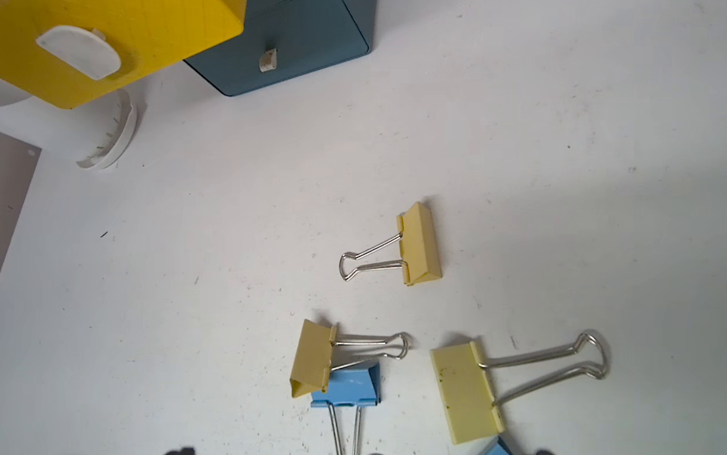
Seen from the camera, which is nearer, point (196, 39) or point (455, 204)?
point (196, 39)

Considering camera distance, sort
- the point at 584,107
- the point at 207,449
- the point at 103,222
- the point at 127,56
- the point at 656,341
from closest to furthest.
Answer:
the point at 656,341 → the point at 127,56 → the point at 584,107 → the point at 207,449 → the point at 103,222

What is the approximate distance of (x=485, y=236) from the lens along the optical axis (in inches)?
10.92

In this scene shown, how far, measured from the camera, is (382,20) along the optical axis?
1.290ft

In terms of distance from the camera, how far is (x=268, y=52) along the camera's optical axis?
0.384 m

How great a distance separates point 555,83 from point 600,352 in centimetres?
17.7

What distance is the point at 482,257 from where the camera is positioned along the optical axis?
0.273 metres

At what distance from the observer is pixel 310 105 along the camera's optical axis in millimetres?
399

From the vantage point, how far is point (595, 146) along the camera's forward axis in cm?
26.7

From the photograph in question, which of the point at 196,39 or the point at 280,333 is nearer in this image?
the point at 196,39

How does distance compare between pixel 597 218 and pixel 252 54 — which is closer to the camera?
pixel 597 218

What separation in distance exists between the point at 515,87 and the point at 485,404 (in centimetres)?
21.4

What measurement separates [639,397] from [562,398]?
1.47 inches

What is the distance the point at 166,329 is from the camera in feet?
1.258

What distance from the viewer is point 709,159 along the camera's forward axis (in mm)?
236

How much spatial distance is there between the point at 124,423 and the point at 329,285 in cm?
24.5

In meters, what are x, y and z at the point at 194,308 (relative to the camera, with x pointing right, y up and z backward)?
(-0.165, -0.074, -0.376)

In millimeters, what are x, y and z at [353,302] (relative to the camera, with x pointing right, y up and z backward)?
(-8, -55, -304)

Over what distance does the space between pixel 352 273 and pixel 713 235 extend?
223mm

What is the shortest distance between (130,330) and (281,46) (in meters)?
0.312

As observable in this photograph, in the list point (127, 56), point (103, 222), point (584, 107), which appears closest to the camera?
point (127, 56)

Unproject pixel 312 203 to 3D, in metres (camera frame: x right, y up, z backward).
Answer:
(-0.047, 0.020, -0.356)

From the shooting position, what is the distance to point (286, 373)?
1.011ft
